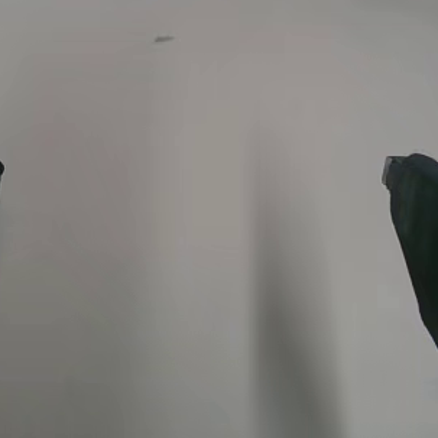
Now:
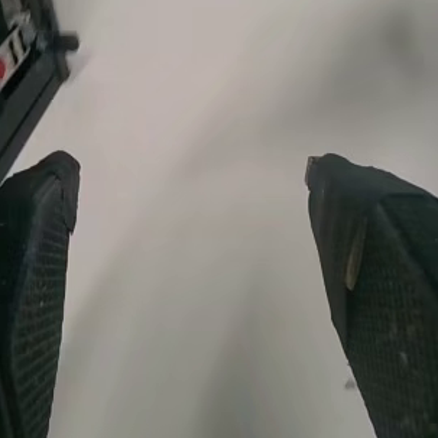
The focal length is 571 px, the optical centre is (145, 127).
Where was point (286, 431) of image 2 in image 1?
[114, 69]
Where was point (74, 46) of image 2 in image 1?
out of view
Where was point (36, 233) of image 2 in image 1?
on the gripper
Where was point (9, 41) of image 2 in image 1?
out of view
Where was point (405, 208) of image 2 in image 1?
on the gripper
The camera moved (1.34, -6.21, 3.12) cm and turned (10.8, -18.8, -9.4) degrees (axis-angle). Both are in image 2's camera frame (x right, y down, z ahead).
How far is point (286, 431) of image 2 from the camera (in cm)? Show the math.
Same point in image 1: (114, 69)
Lens distortion: too large to triangulate
Estimated depth ≈ 15.1 cm
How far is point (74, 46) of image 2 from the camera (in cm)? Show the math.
Same point in image 1: out of view, so can't triangulate
Estimated depth ≈ 26.7 cm
